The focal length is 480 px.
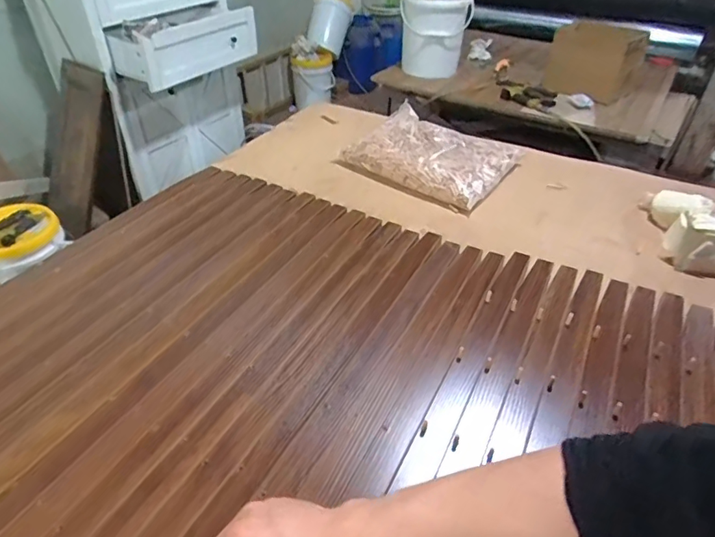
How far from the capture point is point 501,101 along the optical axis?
2043mm

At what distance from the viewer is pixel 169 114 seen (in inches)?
89.17

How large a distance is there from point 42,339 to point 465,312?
1.972ft

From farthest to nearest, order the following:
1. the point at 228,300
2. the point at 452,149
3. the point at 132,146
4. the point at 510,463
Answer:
the point at 132,146, the point at 452,149, the point at 228,300, the point at 510,463

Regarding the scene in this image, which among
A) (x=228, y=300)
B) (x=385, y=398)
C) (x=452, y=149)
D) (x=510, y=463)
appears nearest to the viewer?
(x=510, y=463)

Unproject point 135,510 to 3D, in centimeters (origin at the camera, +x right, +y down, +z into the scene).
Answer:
(-23.0, 25.1, 49.9)

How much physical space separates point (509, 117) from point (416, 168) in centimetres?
126.0

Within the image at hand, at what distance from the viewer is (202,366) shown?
2.097ft

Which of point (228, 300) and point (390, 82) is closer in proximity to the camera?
point (228, 300)

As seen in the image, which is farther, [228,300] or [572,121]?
[572,121]

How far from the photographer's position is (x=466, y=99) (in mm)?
2074

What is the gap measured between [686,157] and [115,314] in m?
2.44

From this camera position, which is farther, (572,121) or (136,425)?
(572,121)

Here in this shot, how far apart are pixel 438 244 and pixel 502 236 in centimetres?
12.3

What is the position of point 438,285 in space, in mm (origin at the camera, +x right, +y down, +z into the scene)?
(128, 27, 762)

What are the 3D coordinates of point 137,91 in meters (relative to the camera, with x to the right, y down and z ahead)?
(-0.928, -0.745, 2.055)

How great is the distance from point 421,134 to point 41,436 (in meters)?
0.91

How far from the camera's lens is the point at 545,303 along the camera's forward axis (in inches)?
28.17

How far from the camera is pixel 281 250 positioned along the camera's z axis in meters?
0.84

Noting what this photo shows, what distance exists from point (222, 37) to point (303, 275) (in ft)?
5.86

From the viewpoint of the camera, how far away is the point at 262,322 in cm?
70.1

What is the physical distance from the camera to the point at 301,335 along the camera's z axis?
686 mm

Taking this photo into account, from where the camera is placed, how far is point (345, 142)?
3.755ft
